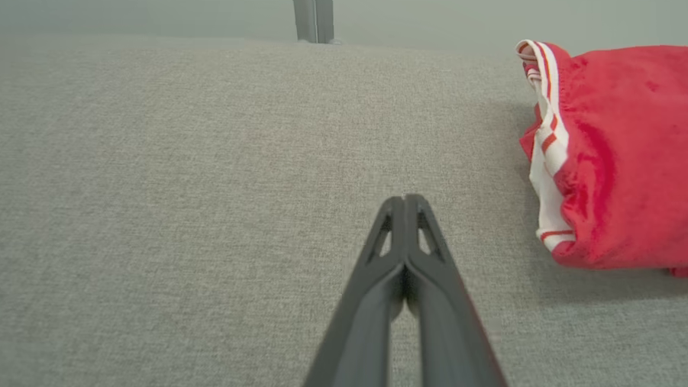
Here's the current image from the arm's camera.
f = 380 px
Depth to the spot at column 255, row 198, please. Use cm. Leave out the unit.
22.3

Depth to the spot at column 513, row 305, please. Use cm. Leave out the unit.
17.7

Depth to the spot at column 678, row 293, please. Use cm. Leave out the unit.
17.9

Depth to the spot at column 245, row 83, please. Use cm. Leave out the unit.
31.4

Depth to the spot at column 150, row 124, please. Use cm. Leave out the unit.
27.4

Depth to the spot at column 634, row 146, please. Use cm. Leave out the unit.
17.3

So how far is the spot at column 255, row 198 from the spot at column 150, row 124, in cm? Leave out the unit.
11.0

